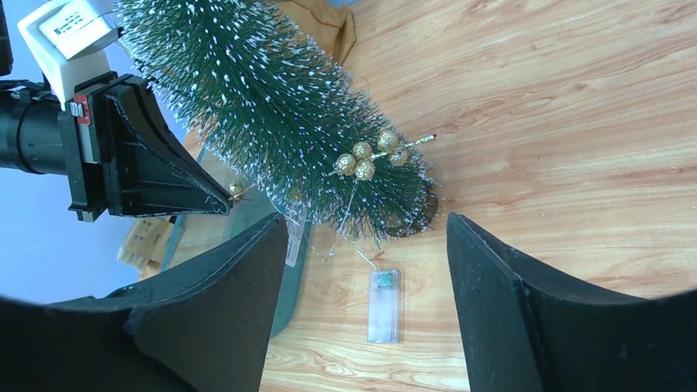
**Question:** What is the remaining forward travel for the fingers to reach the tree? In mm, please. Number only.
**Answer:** 85

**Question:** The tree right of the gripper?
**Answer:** Nope

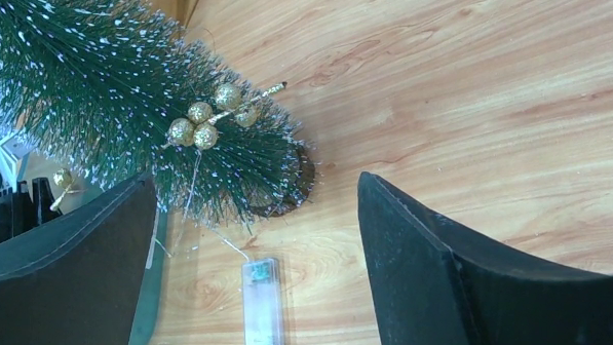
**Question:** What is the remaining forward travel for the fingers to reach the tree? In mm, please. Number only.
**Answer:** 61

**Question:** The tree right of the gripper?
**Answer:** Nope

